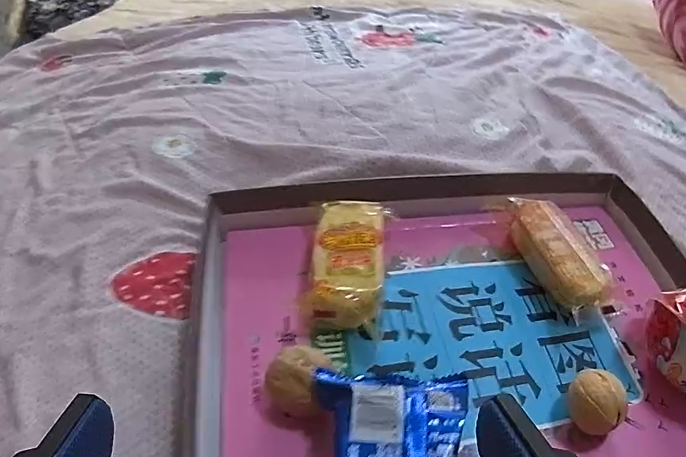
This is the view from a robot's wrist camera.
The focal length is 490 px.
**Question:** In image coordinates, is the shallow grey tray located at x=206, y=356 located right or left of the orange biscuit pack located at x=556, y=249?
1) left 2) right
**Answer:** 1) left

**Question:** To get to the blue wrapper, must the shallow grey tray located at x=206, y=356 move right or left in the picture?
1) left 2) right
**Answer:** 2) right

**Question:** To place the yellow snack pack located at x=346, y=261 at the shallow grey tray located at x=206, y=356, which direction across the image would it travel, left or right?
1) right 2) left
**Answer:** 2) left

